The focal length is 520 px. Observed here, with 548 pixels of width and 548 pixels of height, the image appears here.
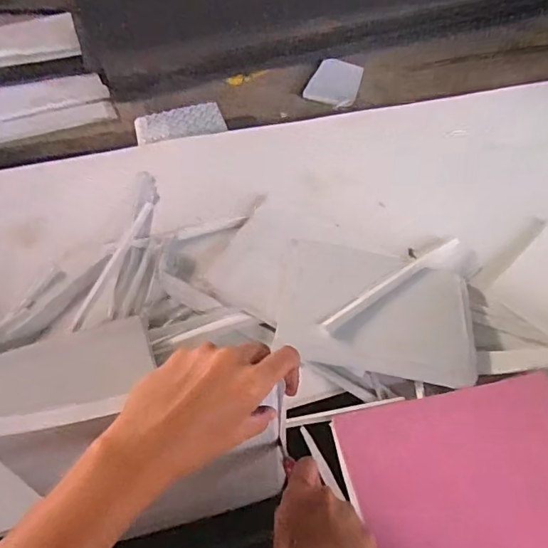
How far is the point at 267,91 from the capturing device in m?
1.085

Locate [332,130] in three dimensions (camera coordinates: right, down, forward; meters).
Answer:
(0.098, -0.240, 0.879)

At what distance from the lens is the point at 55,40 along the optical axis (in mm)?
1163

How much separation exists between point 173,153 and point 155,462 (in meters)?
0.653

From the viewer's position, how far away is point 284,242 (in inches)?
28.86

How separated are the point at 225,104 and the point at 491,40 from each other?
2.136ft

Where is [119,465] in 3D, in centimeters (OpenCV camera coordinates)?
(-8.2, 10.1, 27.7)

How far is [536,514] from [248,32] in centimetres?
94.7

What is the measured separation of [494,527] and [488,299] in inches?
11.48

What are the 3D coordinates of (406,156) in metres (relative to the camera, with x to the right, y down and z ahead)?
(0.218, -0.192, 0.859)

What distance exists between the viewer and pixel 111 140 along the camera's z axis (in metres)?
0.993

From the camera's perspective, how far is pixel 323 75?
3.623ft

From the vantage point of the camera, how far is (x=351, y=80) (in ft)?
3.639

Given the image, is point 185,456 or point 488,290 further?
point 488,290

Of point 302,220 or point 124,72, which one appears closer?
point 302,220

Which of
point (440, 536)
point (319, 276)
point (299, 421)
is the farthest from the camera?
point (319, 276)

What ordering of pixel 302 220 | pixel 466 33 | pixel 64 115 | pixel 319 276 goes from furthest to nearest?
pixel 466 33 → pixel 64 115 → pixel 302 220 → pixel 319 276

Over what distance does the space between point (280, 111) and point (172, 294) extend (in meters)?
0.550

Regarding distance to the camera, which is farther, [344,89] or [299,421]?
[344,89]

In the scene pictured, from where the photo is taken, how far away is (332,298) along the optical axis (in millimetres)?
654

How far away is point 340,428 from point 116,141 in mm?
699

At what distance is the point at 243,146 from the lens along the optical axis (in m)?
0.864

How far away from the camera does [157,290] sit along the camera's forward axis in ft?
2.304
